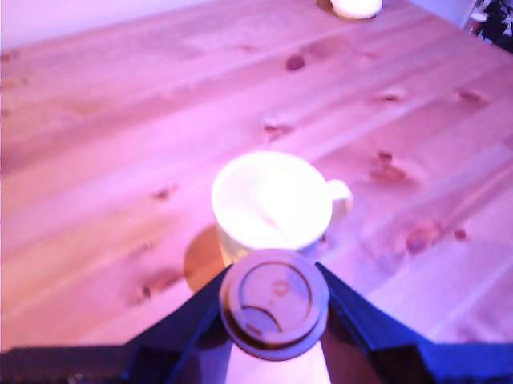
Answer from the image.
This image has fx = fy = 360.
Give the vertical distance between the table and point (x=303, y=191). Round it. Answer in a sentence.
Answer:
Its height is 6 cm.
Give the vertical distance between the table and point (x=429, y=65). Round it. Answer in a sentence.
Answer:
Its height is 0 cm.
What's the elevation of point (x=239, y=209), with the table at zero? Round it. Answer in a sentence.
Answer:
It's 3 cm up.
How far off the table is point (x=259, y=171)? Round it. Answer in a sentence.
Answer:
It's 7 cm up.
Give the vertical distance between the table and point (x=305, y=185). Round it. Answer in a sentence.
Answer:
It's 7 cm up.
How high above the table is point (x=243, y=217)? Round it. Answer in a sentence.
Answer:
It's 2 cm up.
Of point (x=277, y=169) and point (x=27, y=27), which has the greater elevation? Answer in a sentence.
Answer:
It's point (x=277, y=169).
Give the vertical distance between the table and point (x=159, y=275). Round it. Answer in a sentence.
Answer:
Its height is 0 cm.
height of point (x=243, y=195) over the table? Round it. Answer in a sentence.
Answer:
Its height is 5 cm.
